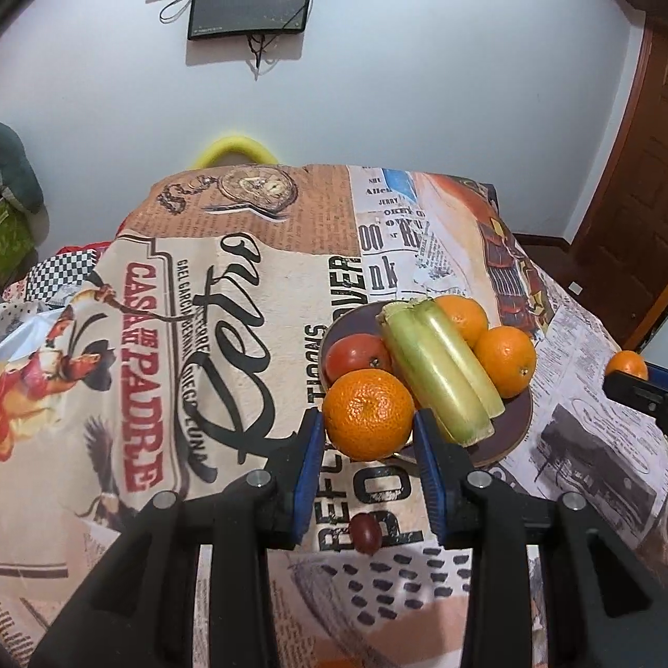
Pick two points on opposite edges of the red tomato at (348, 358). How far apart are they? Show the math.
True span: about 4.6 cm
Edges: (323, 365), (386, 350)
Span in the image = sqrt((386 - 323)^2 + (365 - 350)^2) = 65 px
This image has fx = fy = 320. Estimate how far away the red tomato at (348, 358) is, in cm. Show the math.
Distance = focal length * true span / span in the image = 320 * 4.6 / 65 = 22.6 cm
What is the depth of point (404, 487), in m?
0.209
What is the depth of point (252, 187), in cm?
43.2
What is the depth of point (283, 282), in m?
0.347
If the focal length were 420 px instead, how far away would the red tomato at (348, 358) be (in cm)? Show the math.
Distance = focal length * true span / span in the image = 420 * 4.6 / 65 = 29.7 cm
